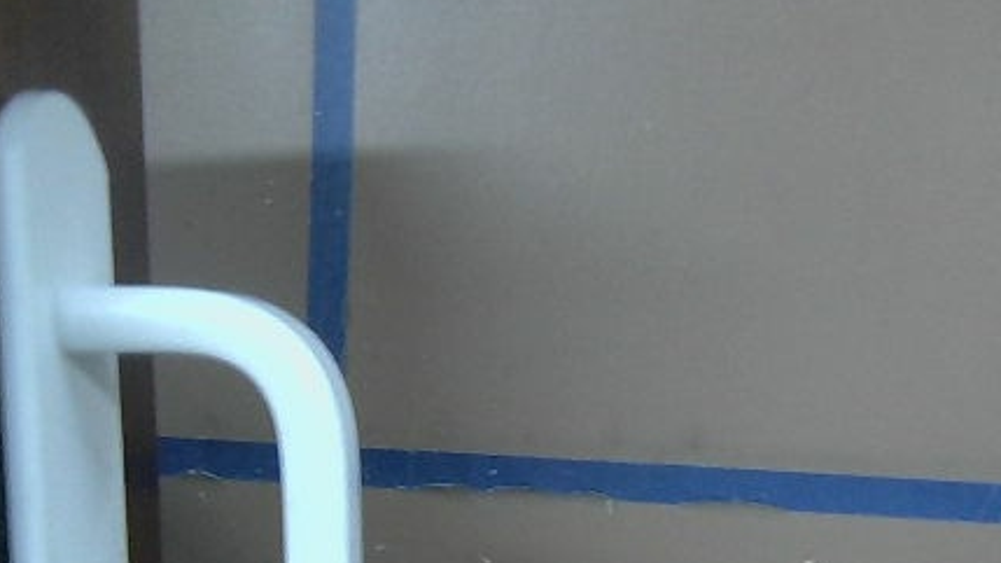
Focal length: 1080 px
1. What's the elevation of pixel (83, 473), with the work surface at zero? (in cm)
Its height is 13.4 cm.
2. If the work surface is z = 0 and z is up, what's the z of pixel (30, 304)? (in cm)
It's 13.9 cm up.
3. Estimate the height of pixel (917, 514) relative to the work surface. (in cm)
It's 0.0 cm up.
